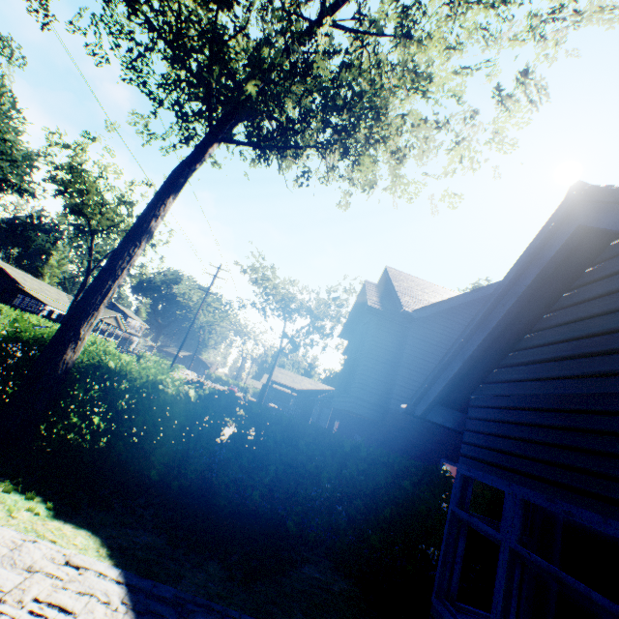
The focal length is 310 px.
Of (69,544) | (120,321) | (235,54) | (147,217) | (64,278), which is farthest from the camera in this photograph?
(64,278)

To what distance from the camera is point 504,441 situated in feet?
11.6

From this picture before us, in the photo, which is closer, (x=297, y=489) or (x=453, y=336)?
(x=297, y=489)

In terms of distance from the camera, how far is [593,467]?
252 centimetres

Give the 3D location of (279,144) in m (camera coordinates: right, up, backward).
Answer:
(-1.35, 7.33, -13.75)

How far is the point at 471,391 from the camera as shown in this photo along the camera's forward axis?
4.40 m

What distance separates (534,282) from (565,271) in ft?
1.35

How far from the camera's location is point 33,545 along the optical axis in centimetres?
369

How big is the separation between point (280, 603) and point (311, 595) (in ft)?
2.29

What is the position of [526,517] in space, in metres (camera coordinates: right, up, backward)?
(2.95, -2.84, -4.21)

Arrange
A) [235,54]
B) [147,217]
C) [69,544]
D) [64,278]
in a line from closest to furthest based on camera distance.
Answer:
1. [69,544]
2. [147,217]
3. [235,54]
4. [64,278]

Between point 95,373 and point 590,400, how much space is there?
8.42 metres

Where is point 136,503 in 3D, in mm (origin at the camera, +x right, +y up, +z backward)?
(-3116, -3500, -5586)

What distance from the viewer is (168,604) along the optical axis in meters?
3.56

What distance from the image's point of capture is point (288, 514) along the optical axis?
21.4ft

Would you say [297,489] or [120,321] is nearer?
[297,489]

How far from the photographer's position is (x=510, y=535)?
3021 mm

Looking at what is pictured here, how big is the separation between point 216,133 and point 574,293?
8.80 meters

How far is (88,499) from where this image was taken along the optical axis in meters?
5.03

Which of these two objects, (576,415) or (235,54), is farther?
(235,54)

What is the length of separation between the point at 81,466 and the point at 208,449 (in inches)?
93.6

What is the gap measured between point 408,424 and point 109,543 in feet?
28.6

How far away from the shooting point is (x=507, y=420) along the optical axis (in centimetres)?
361
